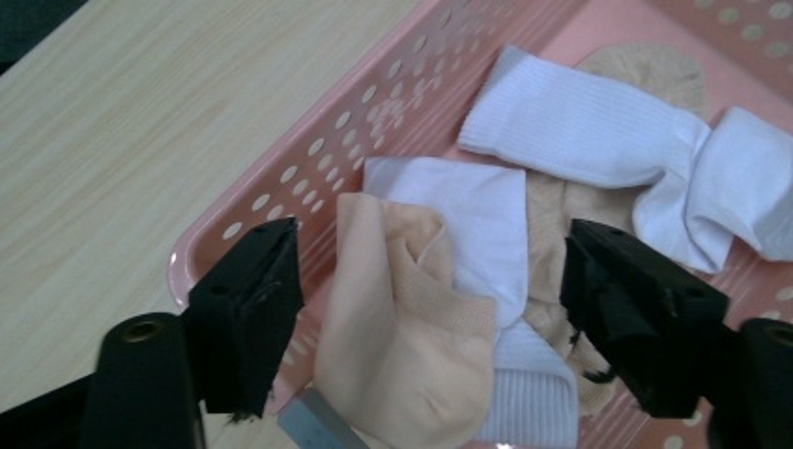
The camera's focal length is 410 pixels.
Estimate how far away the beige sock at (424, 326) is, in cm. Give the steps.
Real span ≈ 7.1 cm
Edges: (326, 312), (493, 336)
Apparent span = √((493 - 326)² + (336 - 312)²) = 169 px
Distance from the camera = focal length × real span / apparent span = 410 × 7.1 / 169 = 17.2 cm
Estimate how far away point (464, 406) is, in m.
0.17
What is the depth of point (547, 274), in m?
0.20
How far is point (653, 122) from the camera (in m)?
0.21
